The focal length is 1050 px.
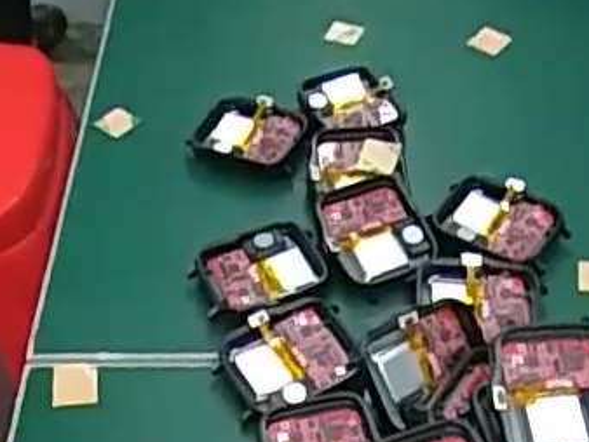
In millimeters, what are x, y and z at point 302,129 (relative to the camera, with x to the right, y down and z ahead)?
(3, -38, 436)

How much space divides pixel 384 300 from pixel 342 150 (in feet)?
0.25

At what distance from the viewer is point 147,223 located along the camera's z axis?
433mm

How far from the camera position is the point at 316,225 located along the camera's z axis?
1.308ft

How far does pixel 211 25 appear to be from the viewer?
33.85 inches

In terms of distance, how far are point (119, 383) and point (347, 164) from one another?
12.9 centimetres

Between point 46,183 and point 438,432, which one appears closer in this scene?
point 438,432

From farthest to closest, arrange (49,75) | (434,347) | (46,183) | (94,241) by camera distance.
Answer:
(49,75), (46,183), (94,241), (434,347)

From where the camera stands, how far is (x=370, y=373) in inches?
13.40

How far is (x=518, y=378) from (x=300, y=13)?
22.31 inches

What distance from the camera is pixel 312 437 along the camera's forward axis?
330 mm

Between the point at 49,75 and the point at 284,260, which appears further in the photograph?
the point at 49,75

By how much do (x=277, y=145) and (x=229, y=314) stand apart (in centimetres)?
9.6

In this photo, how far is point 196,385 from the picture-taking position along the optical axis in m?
0.36

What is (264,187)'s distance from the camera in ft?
1.40

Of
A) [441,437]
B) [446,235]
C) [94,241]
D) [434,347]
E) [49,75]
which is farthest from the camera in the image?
[49,75]

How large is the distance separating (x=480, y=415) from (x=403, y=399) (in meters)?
0.03

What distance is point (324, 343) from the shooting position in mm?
360

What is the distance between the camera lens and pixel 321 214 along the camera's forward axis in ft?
1.29

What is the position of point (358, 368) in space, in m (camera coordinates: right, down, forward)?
(0.021, 0.048, 0.342)

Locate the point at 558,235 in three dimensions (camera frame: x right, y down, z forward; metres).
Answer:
(0.098, 0.006, 0.394)

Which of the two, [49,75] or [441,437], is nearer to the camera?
[441,437]

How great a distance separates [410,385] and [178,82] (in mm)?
638
